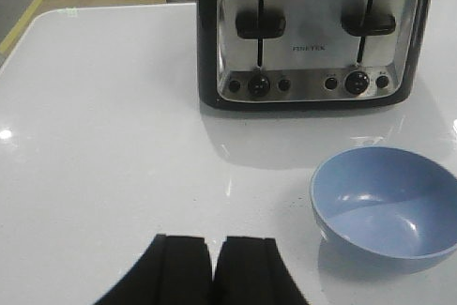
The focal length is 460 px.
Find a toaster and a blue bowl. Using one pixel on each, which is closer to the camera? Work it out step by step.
Toaster: pixel (297, 35), depth ≈ 51.8 cm
Blue bowl: pixel (390, 208), depth ≈ 45.1 cm
Compare the depths: 45.1 < 51.8
Answer: blue bowl
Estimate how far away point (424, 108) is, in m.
0.582
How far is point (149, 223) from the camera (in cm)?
46.5
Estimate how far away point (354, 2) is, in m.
0.490
